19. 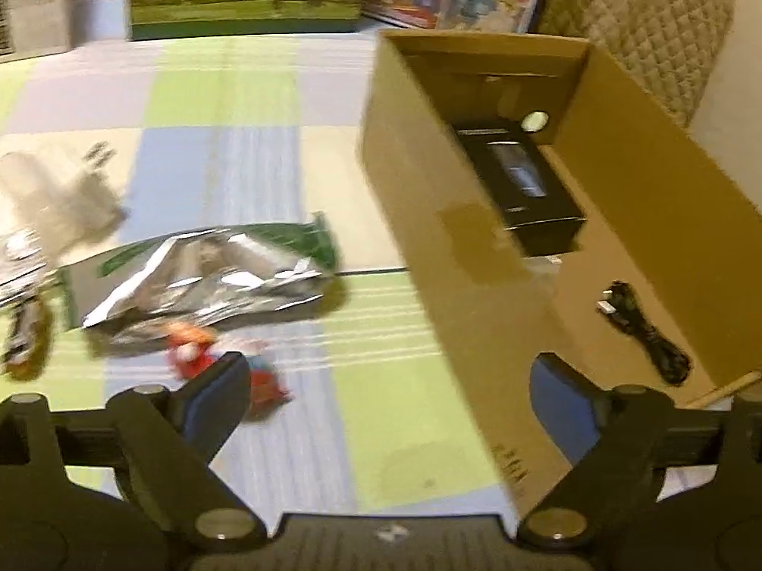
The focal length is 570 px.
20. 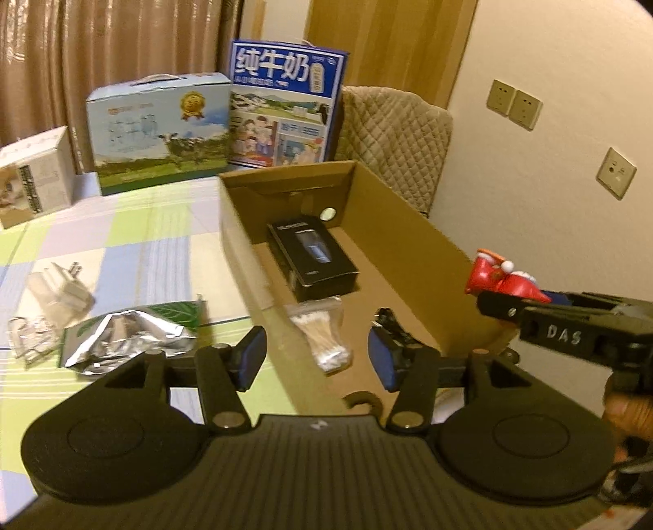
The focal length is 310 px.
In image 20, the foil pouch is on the left.
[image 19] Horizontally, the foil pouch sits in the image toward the left.
